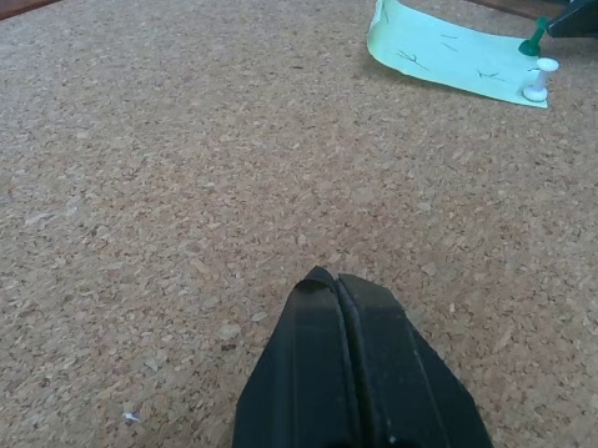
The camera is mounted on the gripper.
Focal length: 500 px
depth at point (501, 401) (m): 0.093
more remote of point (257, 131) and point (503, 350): point (257, 131)
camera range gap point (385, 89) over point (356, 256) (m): 0.055
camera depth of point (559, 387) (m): 0.095
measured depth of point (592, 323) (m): 0.106
